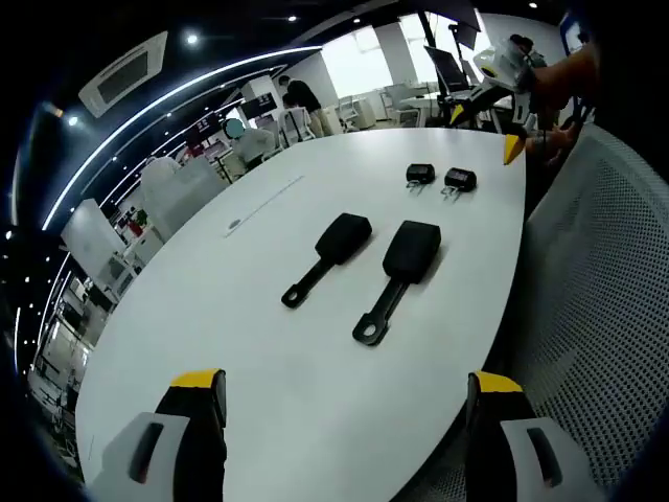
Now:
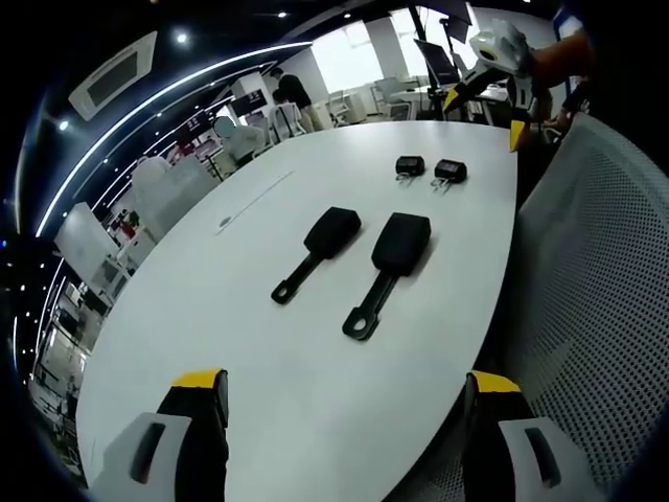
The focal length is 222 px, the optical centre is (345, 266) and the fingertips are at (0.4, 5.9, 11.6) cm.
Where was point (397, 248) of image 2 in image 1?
[408, 255]
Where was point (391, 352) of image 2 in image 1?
[399, 358]
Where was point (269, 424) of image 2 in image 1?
[275, 424]
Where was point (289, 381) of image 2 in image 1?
[297, 383]
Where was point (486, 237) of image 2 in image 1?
[495, 246]
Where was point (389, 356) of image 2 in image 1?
[397, 361]
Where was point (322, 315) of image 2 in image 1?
[332, 320]
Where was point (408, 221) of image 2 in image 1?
[418, 229]
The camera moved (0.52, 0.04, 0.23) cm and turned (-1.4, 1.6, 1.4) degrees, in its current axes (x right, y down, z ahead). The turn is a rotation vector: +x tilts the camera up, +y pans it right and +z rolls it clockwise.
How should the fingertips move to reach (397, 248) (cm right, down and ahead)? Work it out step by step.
Same point in image 1: (408, 255)
Lens distortion: small
Corrected for the turn = (408, 255) rotated by (1.4, -1.6, -1.4) degrees = (401, 248)
Shift in x = 401 − 397 = 4 px, too small to triangulate
Depth ≈ 22.9 cm
Right of the camera = (x − centre x) × depth ÷ focal length = (397 − 345) × 22.9 ÷ 222 = 5.4 cm
Down from the camera = (y − centre y) × depth ÷ focal length = (248 − 266) × 22.9 ÷ 222 = -1.9 cm
From the fingertips = (right, down, depth) − fingertips = (5.4, -1.9, 22.9) − (0.4, 5.9, 11.6) = (5.0, -7.8, 11.3) cm
Between the fingers? no
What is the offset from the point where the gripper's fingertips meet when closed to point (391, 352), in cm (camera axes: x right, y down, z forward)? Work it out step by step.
Same point in image 1: (399, 358)
Lens distortion: small
Corrected for the turn = (399, 358) rotated by (1.4, -1.6, -1.4) degrees = (394, 350)
Shift in x = 394 − 391 = 3 px, too small to triangulate
Depth ≈ 18.4 cm
Right of the camera ≈ 4.1 cm
Down from the camera ≈ 7.7 cm
From the fingertips = (right, down, depth) − fingertips = (4.1, 7.7, 18.4) − (0.4, 5.9, 11.6) = (3.7, 1.8, 6.8) cm
Between the fingers? no
